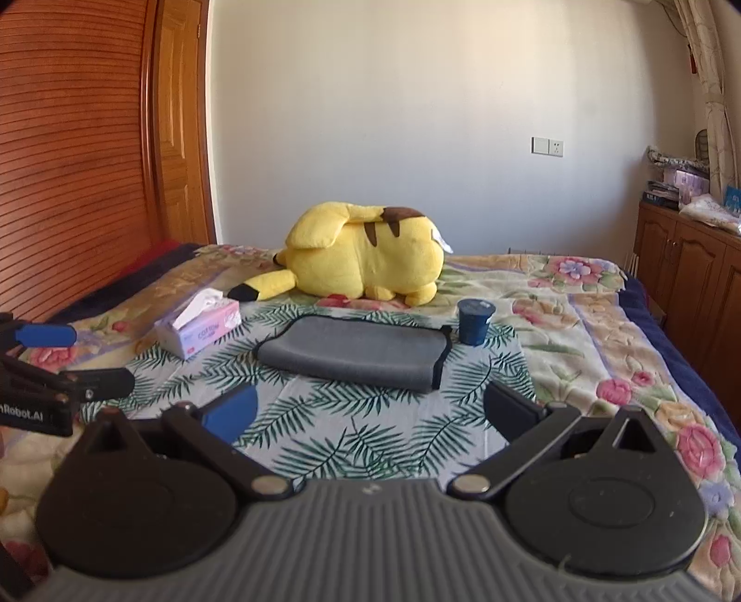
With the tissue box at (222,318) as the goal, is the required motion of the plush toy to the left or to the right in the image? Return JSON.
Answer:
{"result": "left"}
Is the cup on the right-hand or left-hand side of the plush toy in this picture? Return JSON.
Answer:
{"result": "right"}
